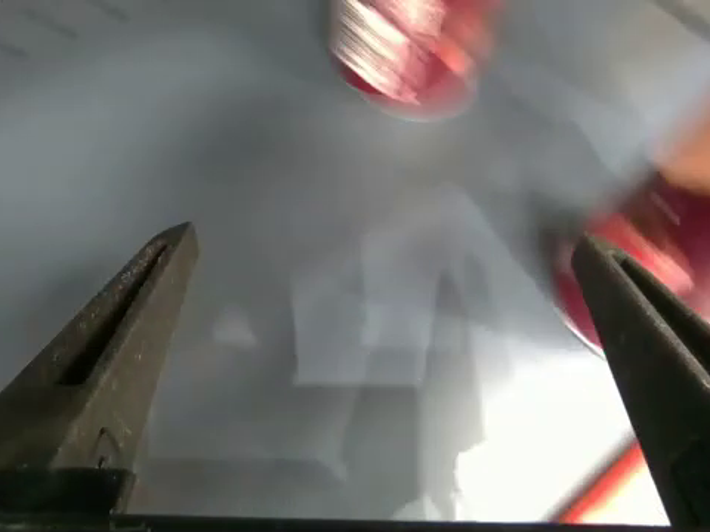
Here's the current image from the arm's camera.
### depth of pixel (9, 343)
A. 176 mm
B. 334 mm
A. 176 mm

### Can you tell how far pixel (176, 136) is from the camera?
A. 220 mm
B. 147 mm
A. 220 mm

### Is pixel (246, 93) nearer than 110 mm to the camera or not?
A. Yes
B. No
B. No

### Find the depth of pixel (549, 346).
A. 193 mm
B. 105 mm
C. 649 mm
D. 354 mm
A. 193 mm

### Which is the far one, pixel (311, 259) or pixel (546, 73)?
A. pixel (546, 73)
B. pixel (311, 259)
A. pixel (546, 73)

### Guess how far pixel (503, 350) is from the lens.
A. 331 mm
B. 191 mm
B. 191 mm

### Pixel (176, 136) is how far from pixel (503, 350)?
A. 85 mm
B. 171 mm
B. 171 mm

